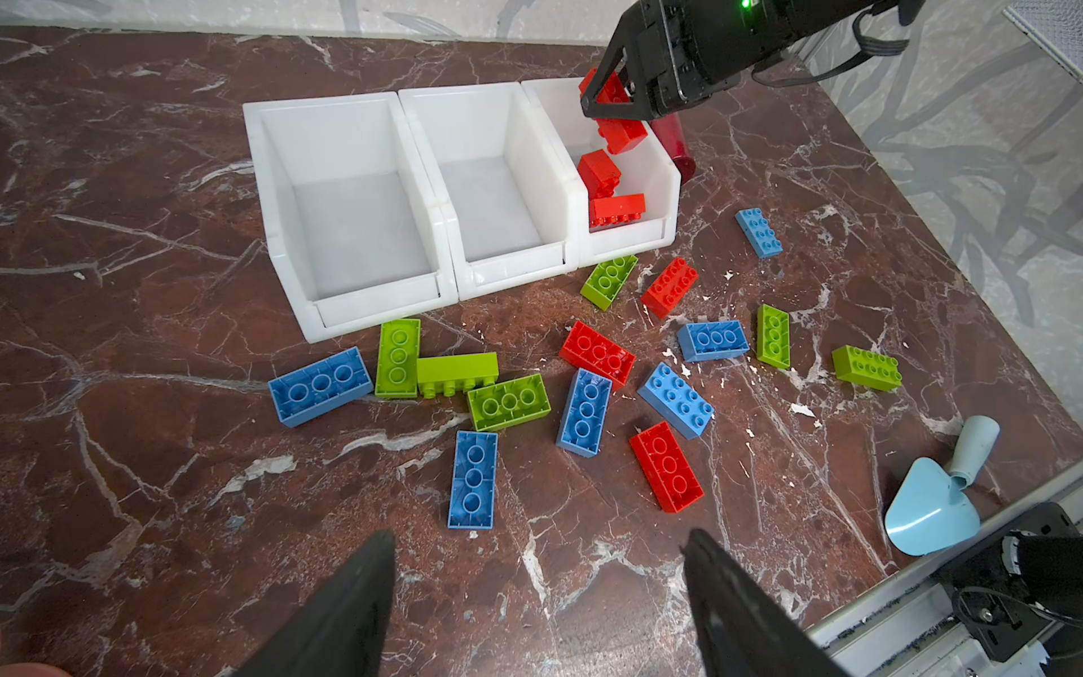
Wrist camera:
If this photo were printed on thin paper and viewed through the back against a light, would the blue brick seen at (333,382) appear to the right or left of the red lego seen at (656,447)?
right

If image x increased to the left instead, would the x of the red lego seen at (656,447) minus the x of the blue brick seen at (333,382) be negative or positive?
negative

